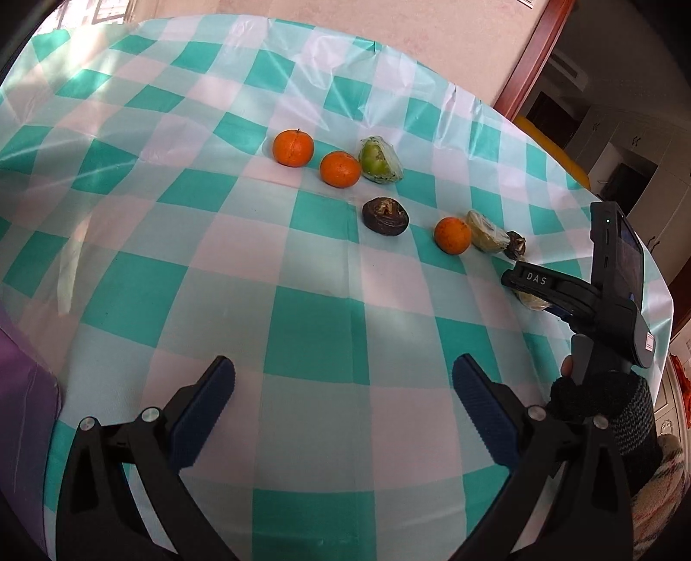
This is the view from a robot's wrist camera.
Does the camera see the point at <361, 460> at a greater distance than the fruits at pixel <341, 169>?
nope
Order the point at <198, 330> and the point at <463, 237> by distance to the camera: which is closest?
the point at <198, 330>
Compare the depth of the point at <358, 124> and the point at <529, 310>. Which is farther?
the point at <358, 124>
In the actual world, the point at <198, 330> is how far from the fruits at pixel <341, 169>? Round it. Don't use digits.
nineteen centimetres
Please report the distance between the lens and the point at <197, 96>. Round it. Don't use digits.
twenty-two centimetres
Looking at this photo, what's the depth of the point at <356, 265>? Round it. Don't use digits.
nineteen centimetres
